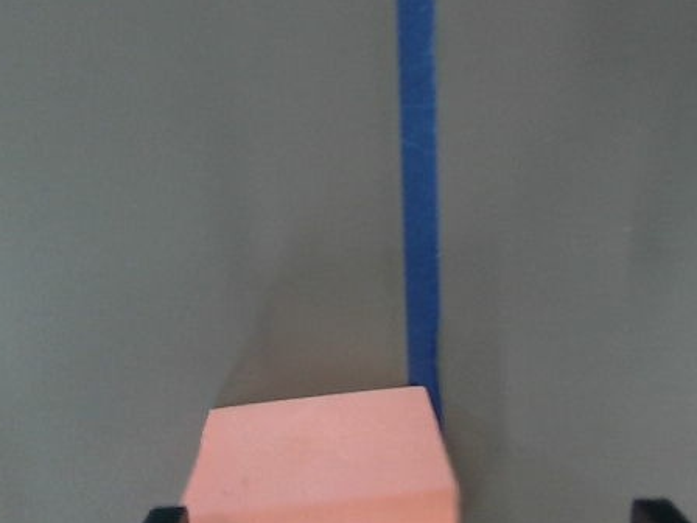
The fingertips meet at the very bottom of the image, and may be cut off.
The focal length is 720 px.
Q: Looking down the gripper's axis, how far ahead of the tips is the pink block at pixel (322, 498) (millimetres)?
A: The pink block at pixel (322, 498): 6 millimetres.
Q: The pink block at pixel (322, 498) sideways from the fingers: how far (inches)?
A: About 0.7 inches left, I think.
